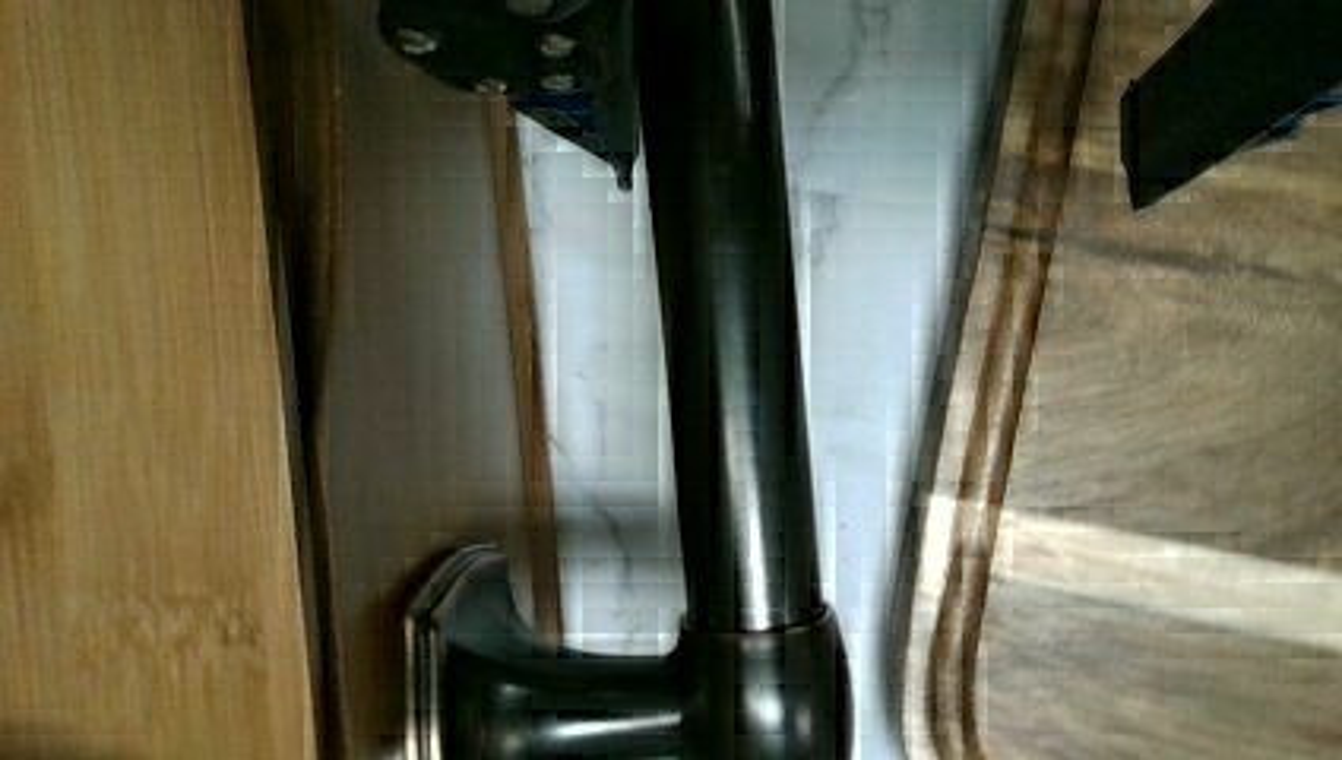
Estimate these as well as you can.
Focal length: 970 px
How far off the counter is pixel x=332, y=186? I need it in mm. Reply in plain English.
Relative to the counter, the height of pixel x=332, y=186 is 107 mm.
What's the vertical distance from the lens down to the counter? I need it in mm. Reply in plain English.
The lens's height over the counter is 228 mm.
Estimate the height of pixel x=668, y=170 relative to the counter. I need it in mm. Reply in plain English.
Measured up from the counter, pixel x=668, y=170 is at 80 mm.
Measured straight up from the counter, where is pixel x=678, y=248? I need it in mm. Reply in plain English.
Measured up from the counter, pixel x=678, y=248 is at 80 mm.
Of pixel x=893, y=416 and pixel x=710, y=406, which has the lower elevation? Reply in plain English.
The one that's lower is pixel x=893, y=416.
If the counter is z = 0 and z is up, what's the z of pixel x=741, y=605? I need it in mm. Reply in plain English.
Pixel x=741, y=605 is 82 mm above the counter.
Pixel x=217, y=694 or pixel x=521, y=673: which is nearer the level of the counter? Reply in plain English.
Of pixel x=217, y=694 and pixel x=521, y=673, pixel x=521, y=673 is lower.
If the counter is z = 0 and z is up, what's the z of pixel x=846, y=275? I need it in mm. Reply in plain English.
Relative to the counter, the height of pixel x=846, y=275 is 0 mm.
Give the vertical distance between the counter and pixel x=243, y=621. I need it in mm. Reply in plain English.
Pixel x=243, y=621 is 128 mm above the counter.
